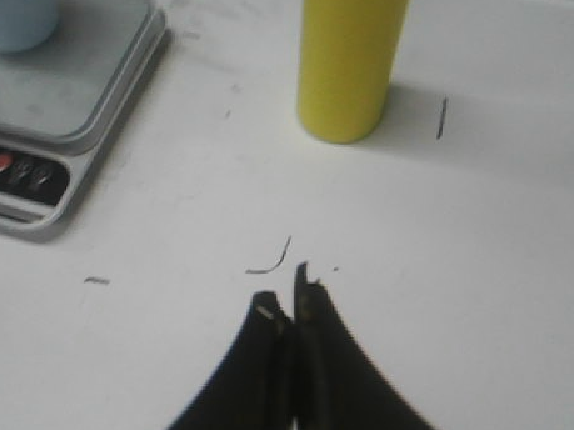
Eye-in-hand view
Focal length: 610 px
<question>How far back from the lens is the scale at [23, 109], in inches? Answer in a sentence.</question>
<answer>The scale at [23, 109] appears at a camera distance of 15.8 inches.</answer>
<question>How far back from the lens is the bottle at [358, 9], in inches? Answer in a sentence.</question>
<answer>The bottle at [358, 9] appears at a camera distance of 12.8 inches.</answer>
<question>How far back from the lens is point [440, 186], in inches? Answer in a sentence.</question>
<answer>Point [440, 186] appears at a camera distance of 16.7 inches.</answer>
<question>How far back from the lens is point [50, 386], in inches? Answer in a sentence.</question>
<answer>Point [50, 386] appears at a camera distance of 13.8 inches.</answer>
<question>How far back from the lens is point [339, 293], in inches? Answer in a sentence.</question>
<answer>Point [339, 293] appears at a camera distance of 15.1 inches.</answer>
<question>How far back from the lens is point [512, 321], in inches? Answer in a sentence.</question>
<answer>Point [512, 321] appears at a camera distance of 14.8 inches.</answer>
